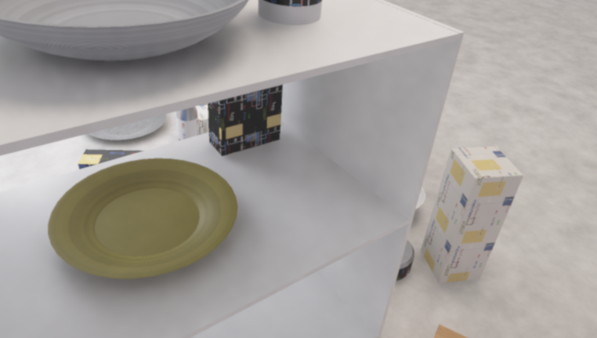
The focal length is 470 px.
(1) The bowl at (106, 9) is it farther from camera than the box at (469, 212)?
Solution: no
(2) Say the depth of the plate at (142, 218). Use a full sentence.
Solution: Along the camera's viewing axis, the plate at (142, 218) is 48.2 cm out.
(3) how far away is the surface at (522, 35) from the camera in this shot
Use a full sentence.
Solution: Relative to the camera, the surface at (522, 35) sits at a depth of 170.5 cm.
